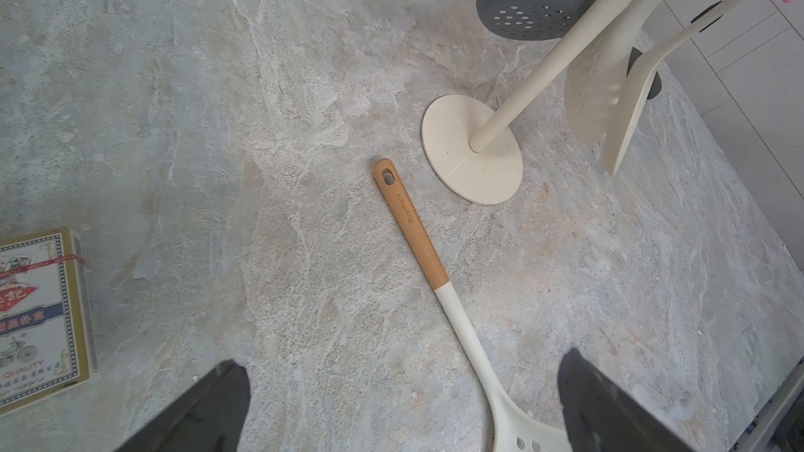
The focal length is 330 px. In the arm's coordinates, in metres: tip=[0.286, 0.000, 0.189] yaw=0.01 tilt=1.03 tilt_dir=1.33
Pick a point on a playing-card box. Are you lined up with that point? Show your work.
Playing-card box: pixel (10, 321)
Going straight down, the gripper lands at: (311, 378)
Error right in the picture ≈ -0.168 m
Error up in the picture ≈ 0.026 m
Picture right, in the arm's axes = (cos(yaw), sin(yaw)) = (cos(0.01), sin(0.01)) = (1.000, 0.010)
Picture up, in the arm's axes = (-sin(yaw), cos(yaw)) = (-0.010, 1.000)
Move = error right · picture right + error up · picture up = -0.168 · (1.000, 0.010) + 0.026 · (-0.010, 1.000) = (-0.168, 0.024) m
Goal = tip + move = (0.286, 0.000) + (-0.168, 0.024) = (0.118, 0.024) m
Length of the move = √((-0.168)² + 0.024²) = 0.170 m
Lined up (within 0.02 m)? 0.170 ≥ 0.02, so no
